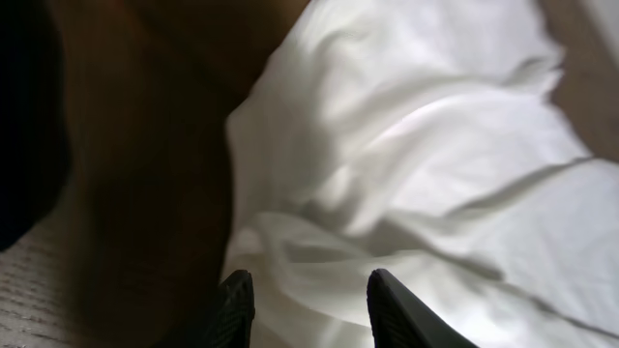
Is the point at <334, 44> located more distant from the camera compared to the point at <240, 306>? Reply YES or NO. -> YES.
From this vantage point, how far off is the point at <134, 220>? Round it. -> 0.13 m.
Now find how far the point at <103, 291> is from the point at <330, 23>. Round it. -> 0.17 m.
